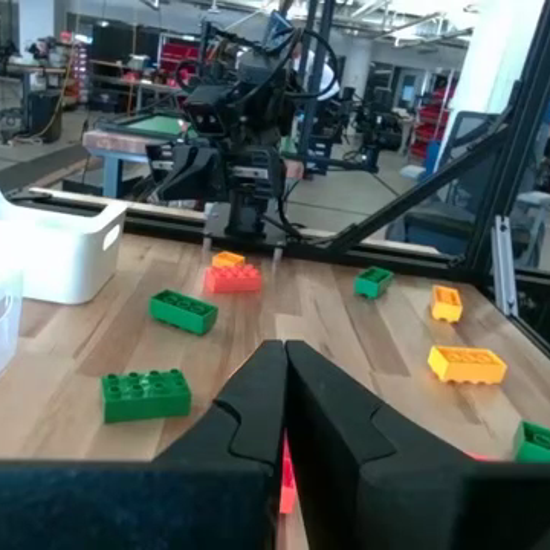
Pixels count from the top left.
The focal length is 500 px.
<question>Give the lateral move that would center the gripper on the green brick at column 543, row 445. Report lengths in centimetres.</question>
<answer>Right: 21.0 centimetres</answer>
<question>Compute the distance along the gripper's forward axis from the finger tips to the green block at column 142, row 396. Report lengths in centimetres.</question>
<answer>Around 21.4 centimetres</answer>
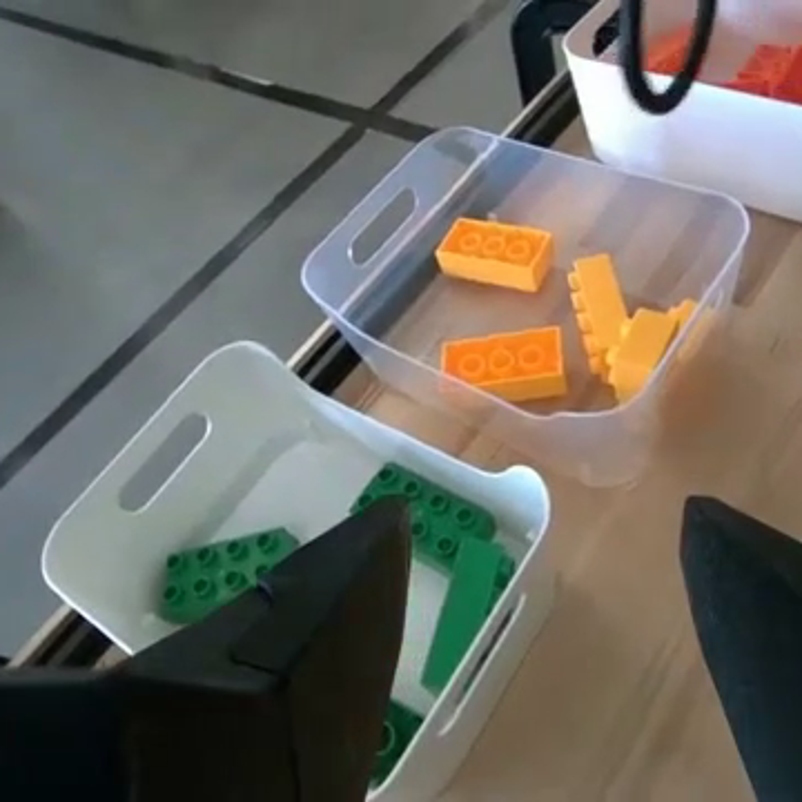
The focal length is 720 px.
<question>Give the lateral move that would center the gripper on the smaller green block at column 484, row 566. Report lengths in centimetres.</question>
<answer>Left: 1.4 centimetres</answer>
<question>Compute the distance along the gripper's forward axis from the finger tips to the smaller green block at column 484, row 566. Report lengths in centimetres.</question>
<answer>Around 17.4 centimetres</answer>
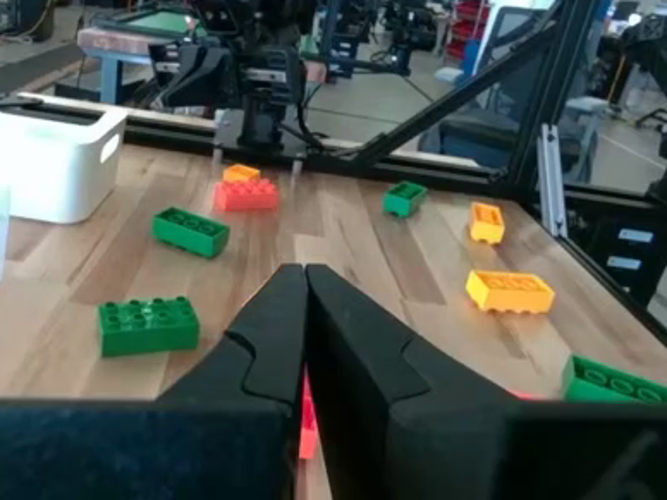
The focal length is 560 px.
<question>Give the lateral move that would center the gripper on the green block at column 145, row 325. Report lengths in centimetres.</question>
<answer>Left: 8.6 centimetres</answer>
<question>Compute the distance along the gripper's forward axis from the finger tips to the orange block at column 520, row 292. Report lengths in centimetres.</question>
<answer>Around 31.9 centimetres</answer>
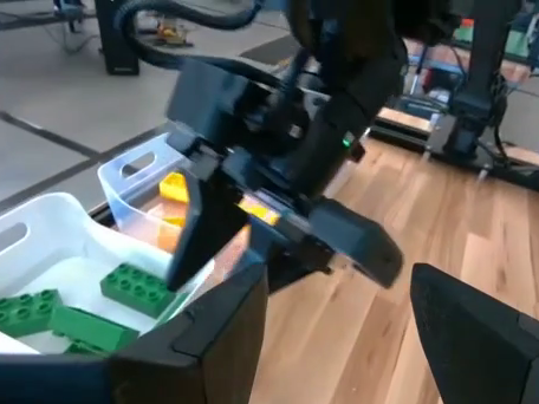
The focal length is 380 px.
<question>Give the lateral move that would center the gripper on the glossy studded green block at column 76, row 324. Report lengths in centimetres.</question>
<answer>Left: 21.0 centimetres</answer>
<question>Compute the distance along the gripper's forward axis from the finger tips to the glossy studded green block at column 76, row 324. Report lengths in centimetres.</question>
<answer>Around 17.4 centimetres</answer>
